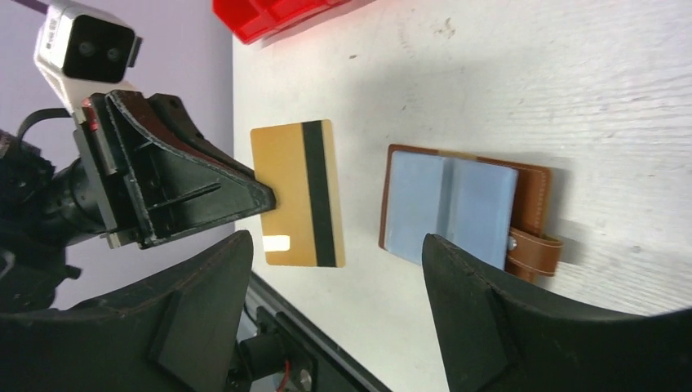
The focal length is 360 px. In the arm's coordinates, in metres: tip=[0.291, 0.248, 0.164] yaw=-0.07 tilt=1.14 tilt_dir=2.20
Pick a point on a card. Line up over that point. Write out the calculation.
Card: at (286, 188)
Going straight down, the gripper lands at: (504, 212)
Gap right in the image ≈ -0.070 m
Gap up in the image ≈ 0.016 m
Image right, in the arm's axes = (cos(yaw), sin(yaw)) = (cos(-0.07), sin(-0.07)) = (0.998, -0.070)
Image up, in the arm's axes = (-sin(yaw), cos(yaw)) = (0.070, 0.998)
Move = gap right × image right + gap up × image up = -0.070 × (0.998, -0.070) + 0.016 × (0.070, 0.998) = (-0.069, 0.021) m
New position = tip + move = (0.291, 0.248) + (-0.069, 0.021) = (0.222, 0.269) m
Length of the move = √((-0.069)² + 0.021²) = 0.072 m
Lined up already (within 0.02 m)? 0.072 ≥ 0.02, so no
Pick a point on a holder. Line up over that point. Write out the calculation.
Holder: at (453, 204)
Going straight down, the gripper lands at: (504, 212)
Gap right in the image ≈ -0.054 m
Gap up in the image ≈ -0.002 m
Image right, in the arm's axes = (cos(yaw), sin(yaw)) = (cos(-0.07), sin(-0.07)) = (0.998, -0.070)
Image up, in the arm's axes = (-sin(yaw), cos(yaw)) = (0.070, 0.998)
Move = gap right × image right + gap up × image up = -0.054 × (0.998, -0.070) + (-0.002) × (0.070, 0.998) = (-0.054, 0.002) m
New position = tip + move = (0.291, 0.248) + (-0.054, 0.002) = (0.237, 0.250) m
Length of the move = √((-0.054)² + 0.002²) = 0.054 m
Lined up already (within 0.02 m)? 0.054 ≥ 0.02, so no
